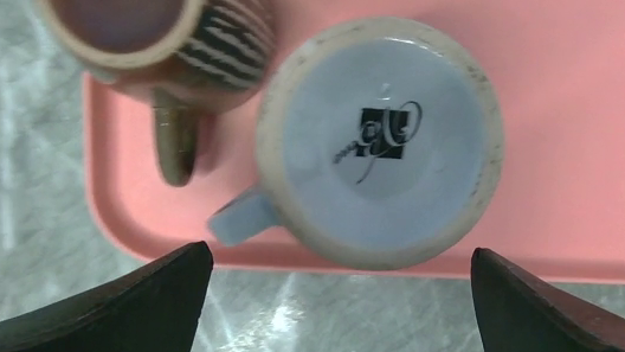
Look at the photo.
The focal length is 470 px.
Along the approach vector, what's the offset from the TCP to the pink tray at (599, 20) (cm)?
12 cm.
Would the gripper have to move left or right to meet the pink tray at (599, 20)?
Right.
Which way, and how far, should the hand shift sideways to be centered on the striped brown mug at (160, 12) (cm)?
Left by 4 cm.
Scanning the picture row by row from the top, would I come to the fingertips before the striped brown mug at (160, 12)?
No.
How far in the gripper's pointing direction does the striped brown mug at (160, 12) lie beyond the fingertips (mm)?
30 mm.
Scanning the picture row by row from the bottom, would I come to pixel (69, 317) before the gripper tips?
Yes.
